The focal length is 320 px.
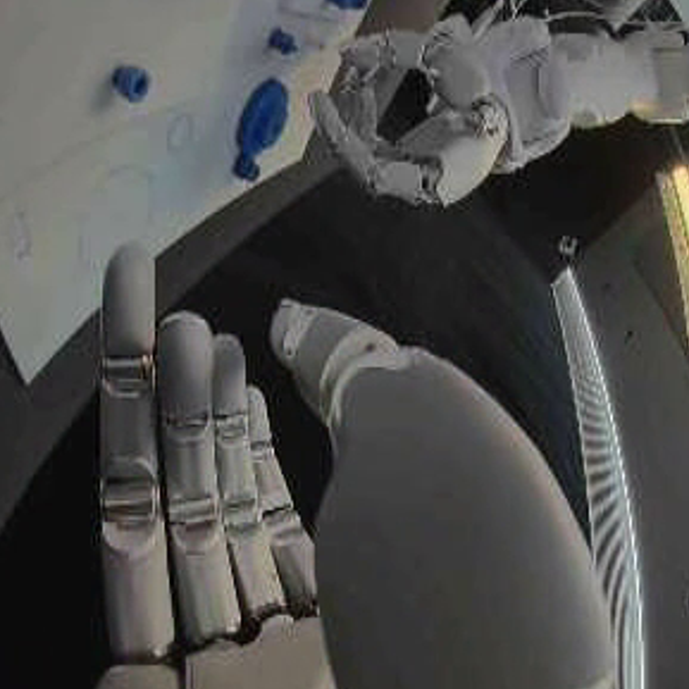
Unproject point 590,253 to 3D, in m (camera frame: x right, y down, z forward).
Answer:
(2.381, -0.827, 2.631)

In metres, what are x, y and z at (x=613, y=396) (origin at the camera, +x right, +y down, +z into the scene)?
(1.922, 0.206, 1.810)

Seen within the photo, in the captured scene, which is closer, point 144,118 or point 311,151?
point 144,118

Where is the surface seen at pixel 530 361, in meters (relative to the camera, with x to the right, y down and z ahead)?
(1.111, 0.043, 1.747)

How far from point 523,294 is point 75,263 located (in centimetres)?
256.4

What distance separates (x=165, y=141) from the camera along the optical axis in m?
0.19

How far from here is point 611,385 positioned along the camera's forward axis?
1.87m

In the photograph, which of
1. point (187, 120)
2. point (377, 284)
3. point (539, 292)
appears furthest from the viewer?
point (539, 292)

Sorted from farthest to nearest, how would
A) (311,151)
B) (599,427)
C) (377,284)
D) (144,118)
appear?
(599,427), (377,284), (311,151), (144,118)

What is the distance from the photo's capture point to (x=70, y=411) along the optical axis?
0.22m

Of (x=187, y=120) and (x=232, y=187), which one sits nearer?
(x=187, y=120)

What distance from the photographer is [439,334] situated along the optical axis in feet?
4.25

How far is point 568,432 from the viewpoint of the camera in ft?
5.56

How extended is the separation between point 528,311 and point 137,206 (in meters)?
2.43

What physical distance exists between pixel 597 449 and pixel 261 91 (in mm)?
2379

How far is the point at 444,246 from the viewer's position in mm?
1726

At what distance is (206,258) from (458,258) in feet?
5.40

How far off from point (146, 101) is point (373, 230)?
1.29 m

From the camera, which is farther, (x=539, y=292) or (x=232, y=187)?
(x=539, y=292)

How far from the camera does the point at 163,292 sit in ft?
0.99

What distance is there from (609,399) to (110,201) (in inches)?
104.26

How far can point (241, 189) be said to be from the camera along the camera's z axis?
1.094 feet

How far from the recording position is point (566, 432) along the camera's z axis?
5.460ft
